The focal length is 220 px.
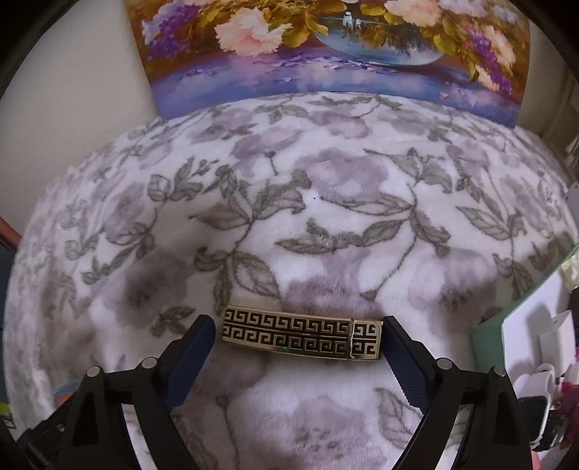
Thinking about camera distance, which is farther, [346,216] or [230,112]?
[230,112]

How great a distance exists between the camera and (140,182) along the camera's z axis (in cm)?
18.3

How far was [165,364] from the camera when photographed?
0.222 feet

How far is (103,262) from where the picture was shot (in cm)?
14.7

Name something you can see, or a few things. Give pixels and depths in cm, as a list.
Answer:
- blanket (326, 217): 14.0 cm

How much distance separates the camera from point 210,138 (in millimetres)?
196

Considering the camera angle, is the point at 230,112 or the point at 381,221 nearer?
the point at 381,221

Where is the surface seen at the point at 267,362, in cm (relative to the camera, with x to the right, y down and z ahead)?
(-1.4, 5.7, 10.8)

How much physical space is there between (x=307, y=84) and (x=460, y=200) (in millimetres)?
216

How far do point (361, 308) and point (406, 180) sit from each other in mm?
101

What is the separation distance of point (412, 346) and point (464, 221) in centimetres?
11.3

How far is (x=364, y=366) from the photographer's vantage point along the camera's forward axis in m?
0.10

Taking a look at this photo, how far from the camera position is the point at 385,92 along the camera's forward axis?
212 mm

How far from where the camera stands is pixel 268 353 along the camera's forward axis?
11.0 centimetres

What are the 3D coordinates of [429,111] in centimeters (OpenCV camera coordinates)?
(17.1, -18.0, 19.7)

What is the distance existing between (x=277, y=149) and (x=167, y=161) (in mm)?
118

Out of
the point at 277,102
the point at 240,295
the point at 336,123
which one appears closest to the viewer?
the point at 240,295

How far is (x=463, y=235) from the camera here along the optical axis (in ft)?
0.41
